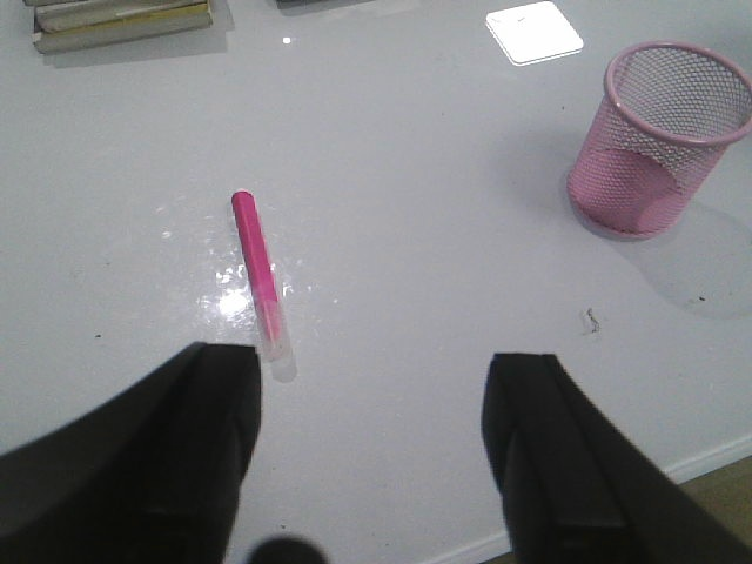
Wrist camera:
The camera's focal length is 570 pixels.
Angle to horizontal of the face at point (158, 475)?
33 degrees.
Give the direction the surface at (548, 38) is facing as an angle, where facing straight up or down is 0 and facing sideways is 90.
0 degrees.
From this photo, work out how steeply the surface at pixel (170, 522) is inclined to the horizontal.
55 degrees.
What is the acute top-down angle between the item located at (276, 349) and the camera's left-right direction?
74 degrees.
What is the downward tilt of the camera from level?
60 degrees.
